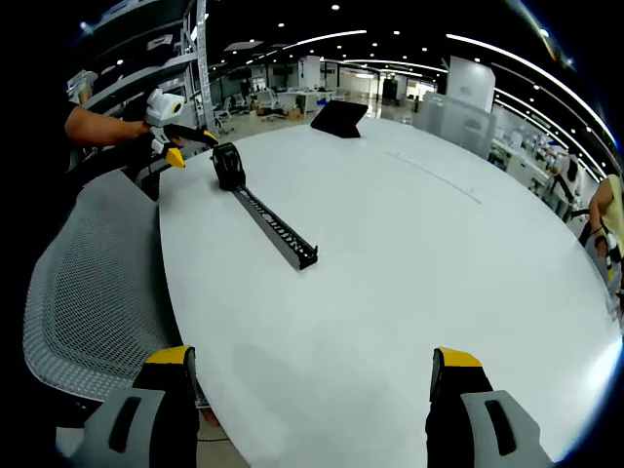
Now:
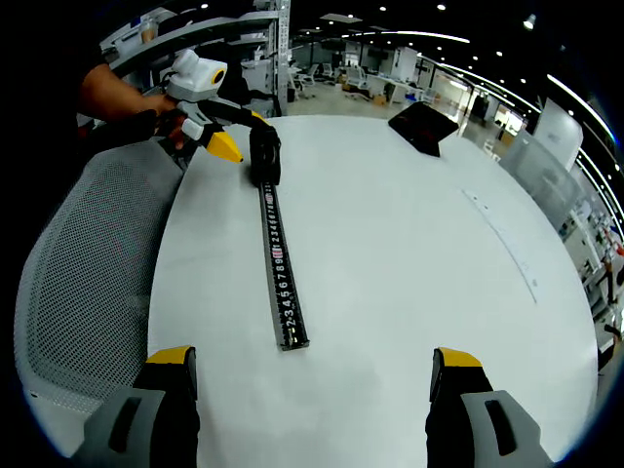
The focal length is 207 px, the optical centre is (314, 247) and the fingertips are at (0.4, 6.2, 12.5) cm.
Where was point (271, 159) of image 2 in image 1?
[236, 166]
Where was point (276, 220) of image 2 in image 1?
[261, 207]
